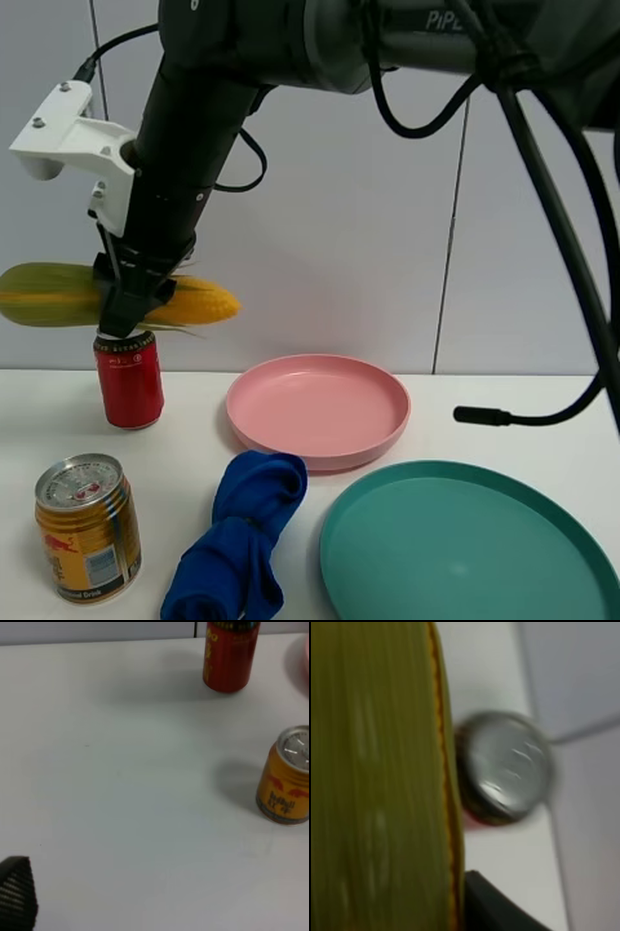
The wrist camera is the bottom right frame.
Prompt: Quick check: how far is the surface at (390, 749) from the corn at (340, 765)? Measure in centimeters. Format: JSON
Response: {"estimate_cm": 1.0}

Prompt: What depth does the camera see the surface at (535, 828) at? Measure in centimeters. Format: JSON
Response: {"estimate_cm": 34.1}

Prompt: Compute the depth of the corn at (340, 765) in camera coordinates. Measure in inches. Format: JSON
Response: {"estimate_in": 2.8}

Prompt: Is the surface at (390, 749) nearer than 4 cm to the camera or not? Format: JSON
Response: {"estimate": false}

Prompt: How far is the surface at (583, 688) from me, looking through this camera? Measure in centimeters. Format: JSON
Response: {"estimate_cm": 37.6}

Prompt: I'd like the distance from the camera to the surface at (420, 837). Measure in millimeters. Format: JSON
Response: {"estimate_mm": 76}

